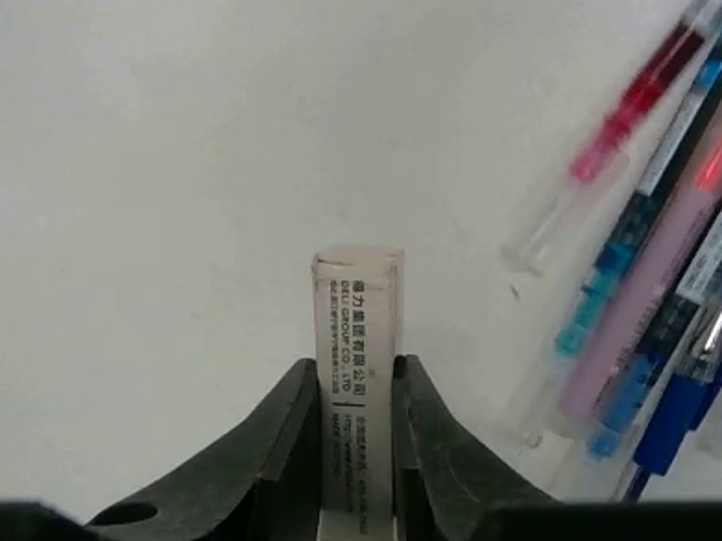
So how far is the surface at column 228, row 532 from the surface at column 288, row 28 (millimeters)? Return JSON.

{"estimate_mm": 232}

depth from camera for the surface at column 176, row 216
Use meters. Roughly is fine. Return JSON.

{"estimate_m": 0.29}

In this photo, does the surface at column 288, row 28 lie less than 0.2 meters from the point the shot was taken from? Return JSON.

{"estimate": false}

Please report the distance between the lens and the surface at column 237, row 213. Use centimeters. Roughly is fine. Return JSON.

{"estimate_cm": 28}

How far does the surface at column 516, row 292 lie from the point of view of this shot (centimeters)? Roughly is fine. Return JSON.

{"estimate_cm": 23}

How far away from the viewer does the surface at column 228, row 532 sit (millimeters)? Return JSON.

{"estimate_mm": 67}

